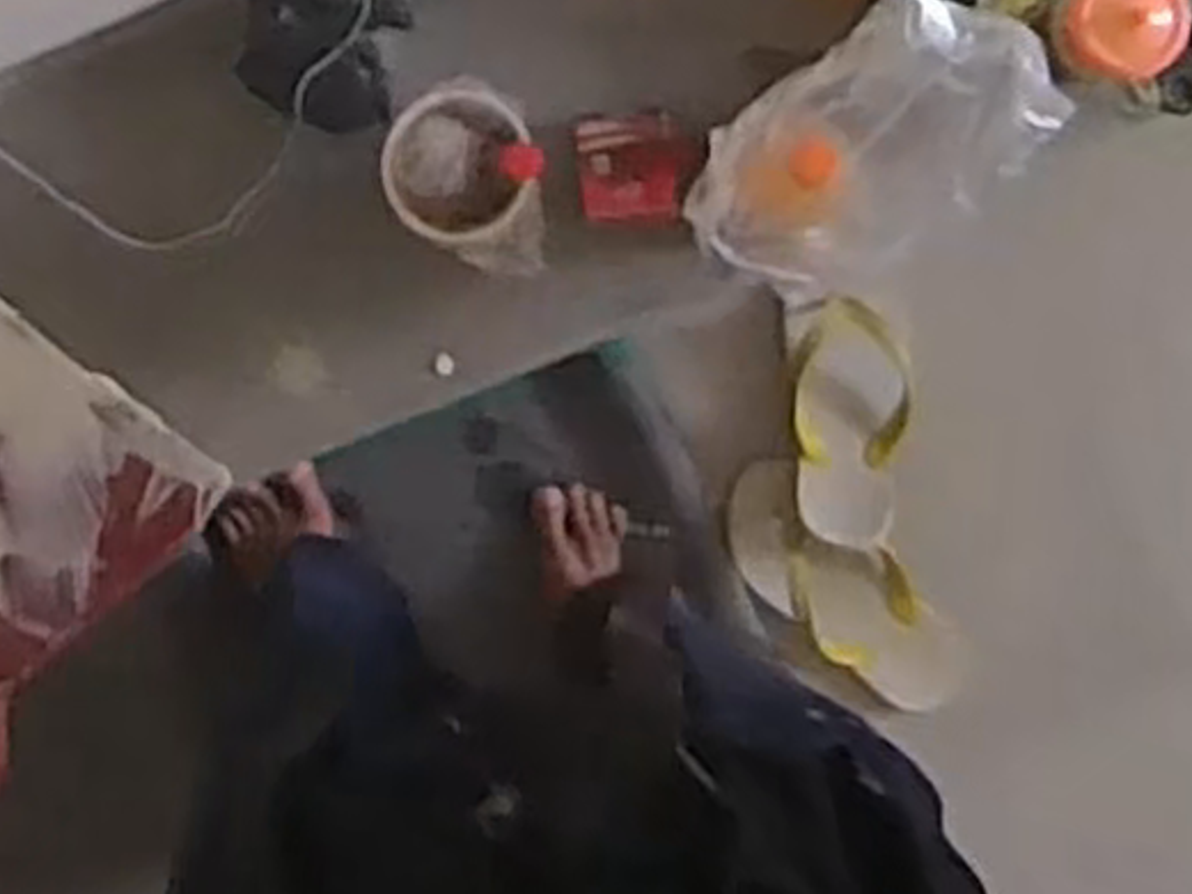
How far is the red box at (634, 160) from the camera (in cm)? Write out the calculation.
Opposite edges: (576, 165), (695, 165)
Physical size ≈ 9.1 cm
Size in the image = 695 − 576 = 119 px
Focal length ≈ 1710 px
Distance = focal length × physical size / size in the image = 1710 × 9.1 / 119 = 130.8 cm
